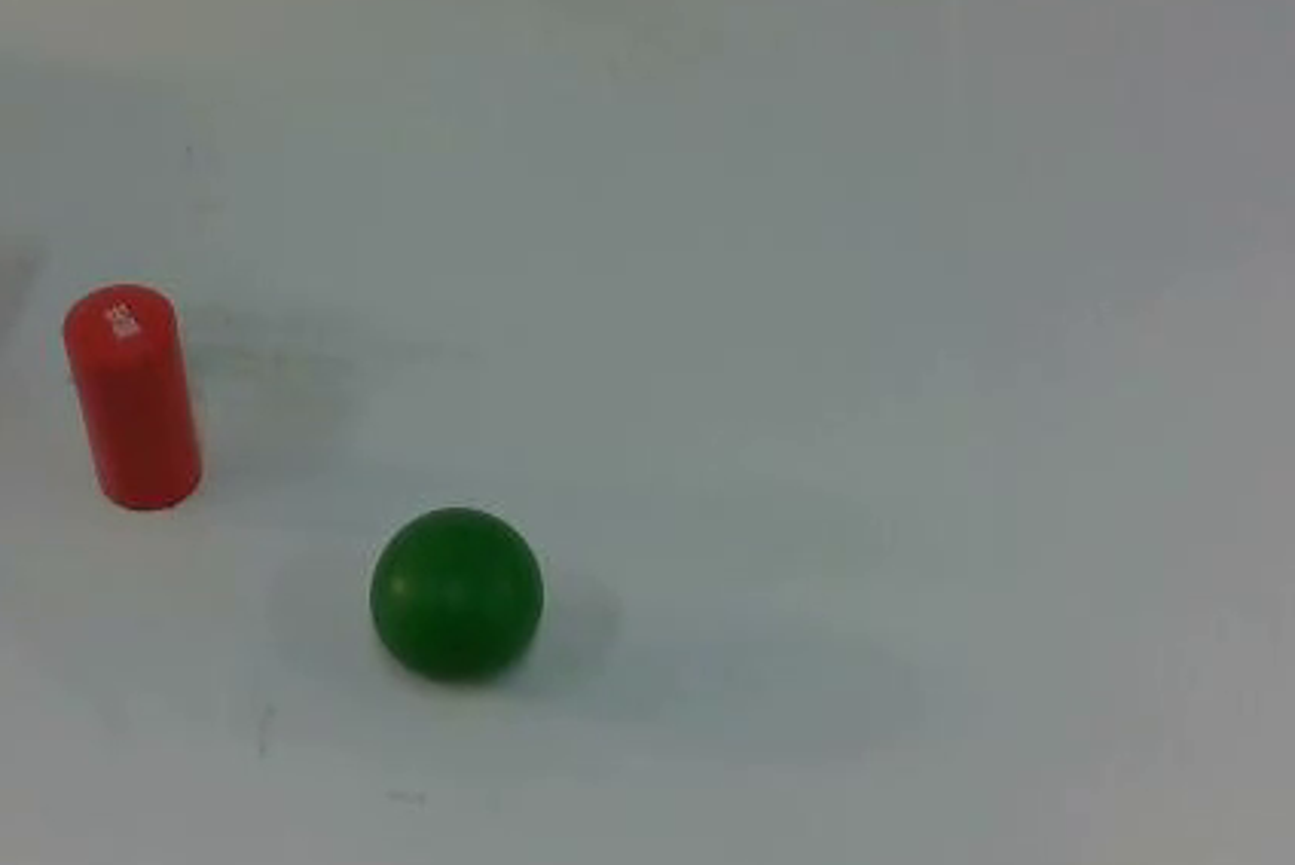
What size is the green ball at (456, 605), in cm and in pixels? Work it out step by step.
Physical span ≈ 4.3 cm
Endpoints: (456, 508), (456, 680)
Span in pixels = 680 − 508 = 172 px
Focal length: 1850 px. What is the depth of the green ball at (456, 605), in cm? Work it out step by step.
Depth = focal length × physical span ÷ span in pixels = 1850 × 4.3 ÷ 172 = 46.2 cm
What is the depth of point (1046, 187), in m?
0.603
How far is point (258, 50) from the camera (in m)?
0.649
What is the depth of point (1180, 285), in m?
0.574
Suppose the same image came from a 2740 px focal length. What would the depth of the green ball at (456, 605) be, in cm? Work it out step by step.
Depth = focal length × physical span ÷ span in pixels = 2740 × 4.3 ÷ 172 = 68.5 cm
